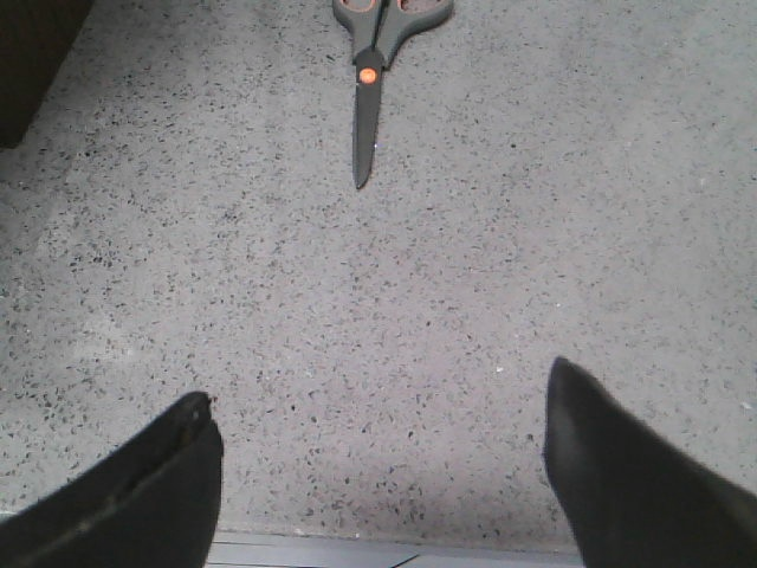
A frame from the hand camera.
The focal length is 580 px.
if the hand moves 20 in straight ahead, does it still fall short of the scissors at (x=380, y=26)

No

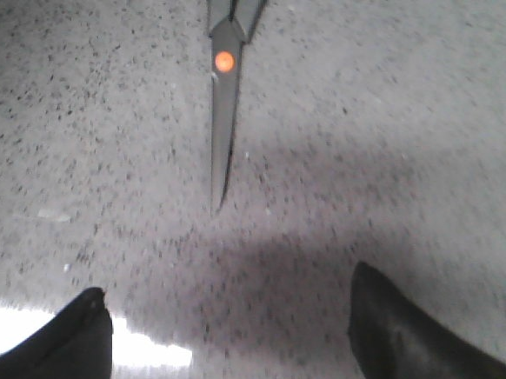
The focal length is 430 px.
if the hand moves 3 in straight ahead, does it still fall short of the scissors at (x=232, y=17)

Yes

